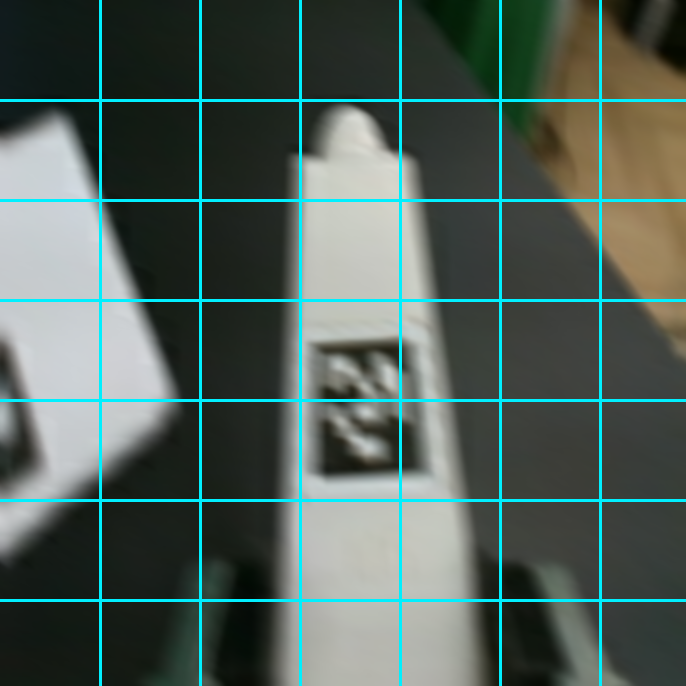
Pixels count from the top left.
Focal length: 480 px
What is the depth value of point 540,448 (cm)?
22.8 cm

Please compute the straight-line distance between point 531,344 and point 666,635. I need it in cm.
9.2 cm

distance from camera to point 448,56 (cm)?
32.2 cm

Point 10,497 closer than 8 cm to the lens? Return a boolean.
False

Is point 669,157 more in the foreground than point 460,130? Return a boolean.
False

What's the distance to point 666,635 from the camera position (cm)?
20.7 cm

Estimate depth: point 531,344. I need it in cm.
24.8 cm

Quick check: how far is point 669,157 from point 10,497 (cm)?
145.3 cm

